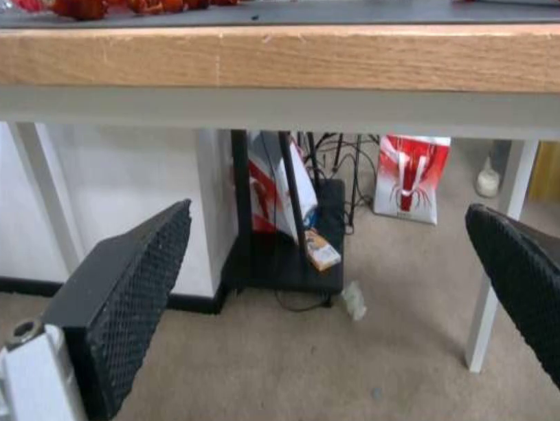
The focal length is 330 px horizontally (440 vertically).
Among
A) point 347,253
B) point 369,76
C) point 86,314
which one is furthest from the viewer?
point 347,253

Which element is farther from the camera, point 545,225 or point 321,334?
point 545,225

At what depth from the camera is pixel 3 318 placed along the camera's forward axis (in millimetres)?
1183

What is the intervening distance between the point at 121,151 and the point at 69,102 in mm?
853

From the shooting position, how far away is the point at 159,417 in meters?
0.91

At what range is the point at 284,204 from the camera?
127.7 centimetres

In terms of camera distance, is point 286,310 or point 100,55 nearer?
point 100,55

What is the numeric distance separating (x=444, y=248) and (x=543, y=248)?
143.7 centimetres

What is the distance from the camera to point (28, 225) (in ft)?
3.76

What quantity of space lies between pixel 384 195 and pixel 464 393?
0.79 metres

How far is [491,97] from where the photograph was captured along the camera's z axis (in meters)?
0.17

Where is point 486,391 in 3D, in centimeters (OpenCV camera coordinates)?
(58.0, 38.1, 91.0)

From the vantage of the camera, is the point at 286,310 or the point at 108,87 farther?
the point at 286,310

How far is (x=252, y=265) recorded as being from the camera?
4.041 feet

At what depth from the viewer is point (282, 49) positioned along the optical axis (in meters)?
0.17

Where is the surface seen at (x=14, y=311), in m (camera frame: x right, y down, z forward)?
(-0.908, 0.259, 1.197)

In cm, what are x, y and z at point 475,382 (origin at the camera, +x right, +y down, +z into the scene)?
(55.9, 36.9, 93.2)

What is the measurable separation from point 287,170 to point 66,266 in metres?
0.72

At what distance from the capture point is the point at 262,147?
124.1cm

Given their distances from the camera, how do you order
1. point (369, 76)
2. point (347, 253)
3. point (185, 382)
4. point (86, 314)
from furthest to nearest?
point (347, 253)
point (185, 382)
point (369, 76)
point (86, 314)

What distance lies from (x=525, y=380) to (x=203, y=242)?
3.281 feet

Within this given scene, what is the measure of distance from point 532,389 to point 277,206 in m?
0.90

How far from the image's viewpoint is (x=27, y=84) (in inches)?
8.32
